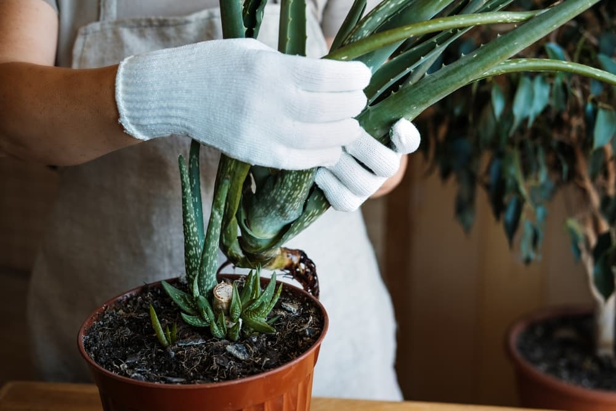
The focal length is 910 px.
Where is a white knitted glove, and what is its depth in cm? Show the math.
Pixel: (245, 101)
Opposite edges: (116, 87), (358, 113)
Apparent size = sqrt((358 - 116)**2 + (113 - 87)**2) = 243 px
True size ~ 20.1 cm
Distance = focal length * true size / apparent size = 910 * 20.1 / 243 = 75.3 cm
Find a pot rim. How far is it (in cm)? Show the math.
Pixel: (197, 385)
Opposite edges: (79, 348), (324, 335)
Apparent size = sqrt((324 - 79)**2 + (348 - 335)**2) = 245 px
True size ~ 19.4 cm
Distance = focal length * true size / apparent size = 910 * 19.4 / 245 = 72.1 cm
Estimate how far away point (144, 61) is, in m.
0.763
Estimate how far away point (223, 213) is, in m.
0.782
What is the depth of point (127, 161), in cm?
102.3
